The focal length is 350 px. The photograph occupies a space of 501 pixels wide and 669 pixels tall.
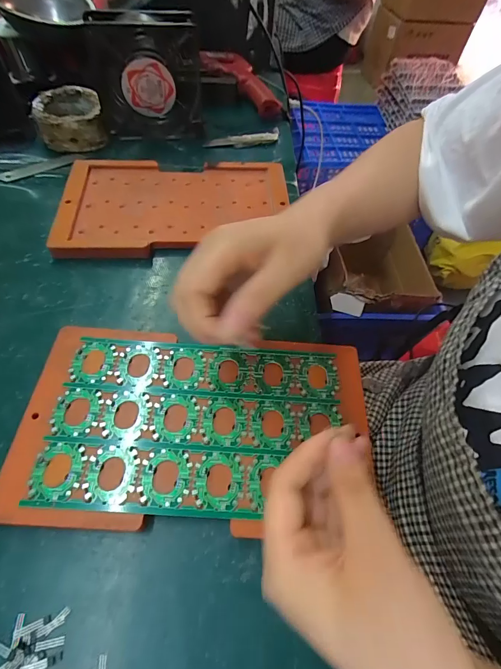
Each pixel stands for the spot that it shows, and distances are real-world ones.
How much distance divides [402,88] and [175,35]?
1.030 m

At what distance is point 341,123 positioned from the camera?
1187 millimetres

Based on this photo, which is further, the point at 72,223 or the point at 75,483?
the point at 72,223

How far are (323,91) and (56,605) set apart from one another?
62.73 inches

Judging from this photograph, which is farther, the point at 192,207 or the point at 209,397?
the point at 192,207

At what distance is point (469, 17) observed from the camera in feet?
6.516

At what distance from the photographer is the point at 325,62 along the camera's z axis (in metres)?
1.222

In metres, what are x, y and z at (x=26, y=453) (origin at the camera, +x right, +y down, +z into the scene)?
(-0.146, 0.077, 0.229)

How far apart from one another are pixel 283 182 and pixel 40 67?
39.5 cm

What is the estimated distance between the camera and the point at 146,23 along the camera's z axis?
1.228ft

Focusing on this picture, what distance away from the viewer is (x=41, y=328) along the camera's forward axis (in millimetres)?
297

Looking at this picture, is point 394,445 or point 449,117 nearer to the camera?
point 449,117

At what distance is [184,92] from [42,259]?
1.076 ft

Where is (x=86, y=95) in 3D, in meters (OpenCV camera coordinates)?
(-0.207, -0.301, 0.442)

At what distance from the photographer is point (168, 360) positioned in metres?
0.272

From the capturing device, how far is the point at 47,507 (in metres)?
0.213

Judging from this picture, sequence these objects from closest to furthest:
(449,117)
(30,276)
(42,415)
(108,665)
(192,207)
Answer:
(108,665) < (42,415) < (449,117) < (30,276) < (192,207)

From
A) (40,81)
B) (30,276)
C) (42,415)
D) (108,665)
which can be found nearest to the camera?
(108,665)

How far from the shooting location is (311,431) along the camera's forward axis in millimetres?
249

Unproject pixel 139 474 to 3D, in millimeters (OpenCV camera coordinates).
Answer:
(-71, 90, 226)

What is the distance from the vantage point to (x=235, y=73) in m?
0.514

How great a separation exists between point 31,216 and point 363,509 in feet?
1.347

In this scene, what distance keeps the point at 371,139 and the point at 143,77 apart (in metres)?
0.978
